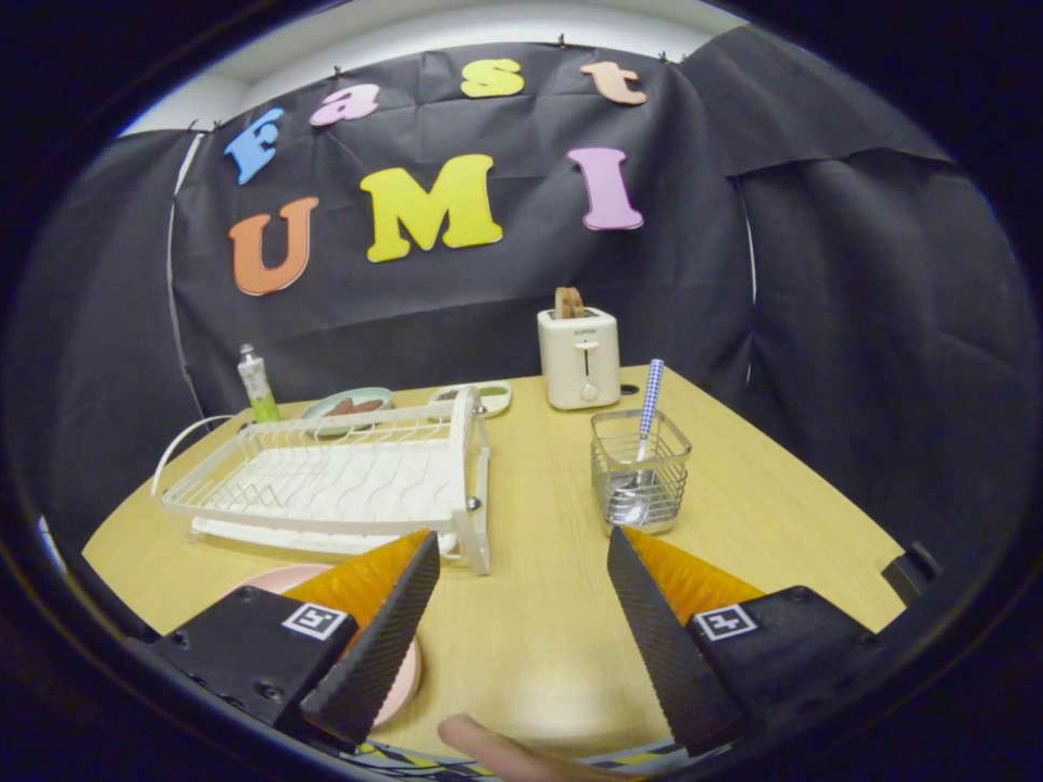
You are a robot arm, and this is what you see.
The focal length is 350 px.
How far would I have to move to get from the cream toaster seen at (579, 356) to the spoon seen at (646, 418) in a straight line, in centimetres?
The distance of the cream toaster from the spoon is about 25.0 cm.
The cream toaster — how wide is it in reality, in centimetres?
The cream toaster has a width of 12.6 cm.
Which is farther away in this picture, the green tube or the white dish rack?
Comparing the green tube with the white dish rack, the object at greater depth is the green tube.
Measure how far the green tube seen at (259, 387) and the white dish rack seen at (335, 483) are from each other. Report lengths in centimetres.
The actual distance between the green tube and the white dish rack is close to 38.1 cm.
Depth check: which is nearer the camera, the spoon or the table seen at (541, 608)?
Between the spoon and the table, the one that comes first in depth is the table.
